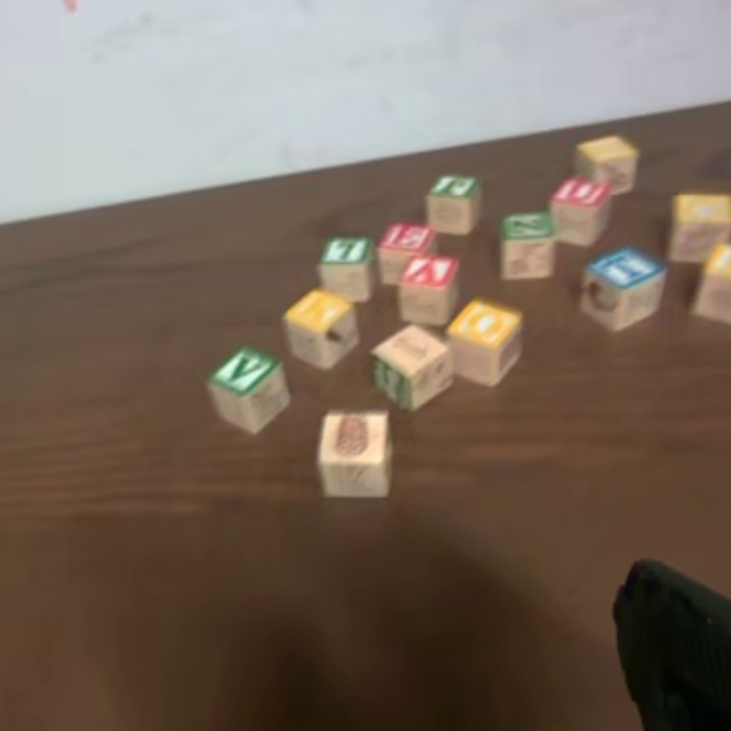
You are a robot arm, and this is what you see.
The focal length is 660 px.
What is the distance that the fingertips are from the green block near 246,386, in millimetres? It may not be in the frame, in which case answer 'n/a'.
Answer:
Approximately 256mm.
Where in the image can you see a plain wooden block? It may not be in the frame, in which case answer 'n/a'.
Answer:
354,451
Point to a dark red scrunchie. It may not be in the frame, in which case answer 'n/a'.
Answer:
n/a
